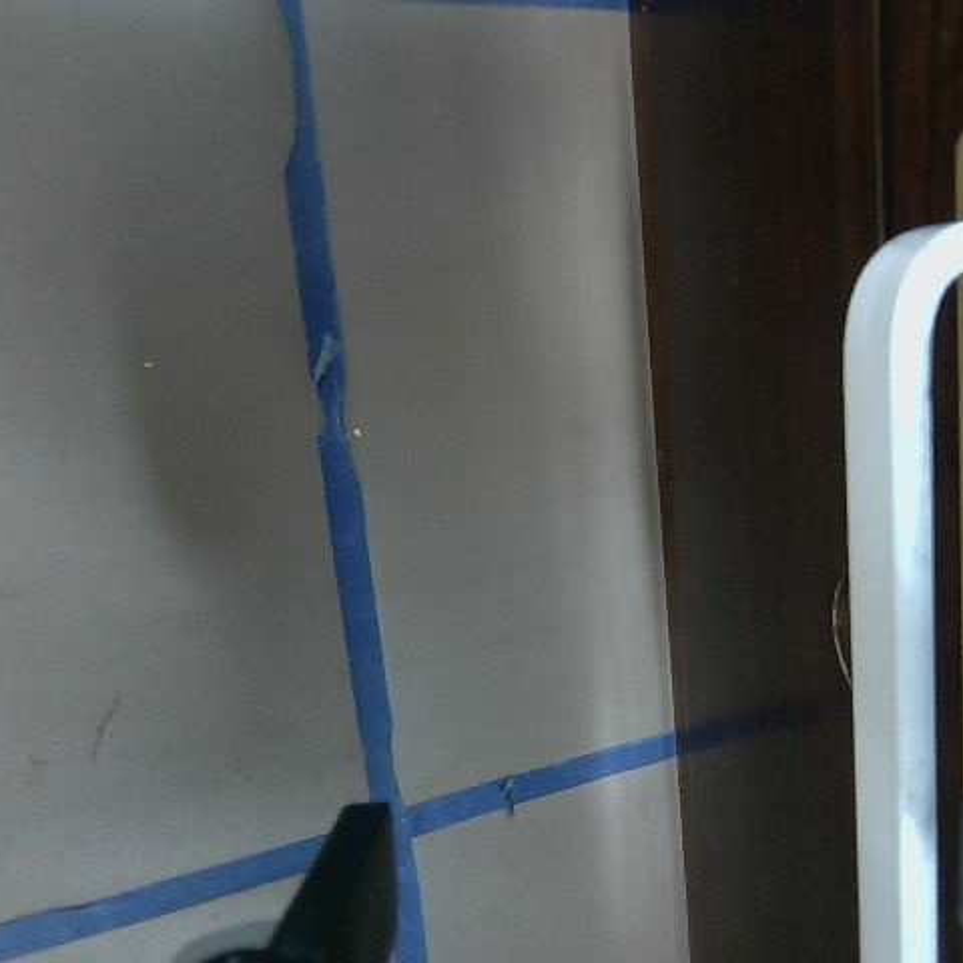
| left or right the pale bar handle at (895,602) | Right |
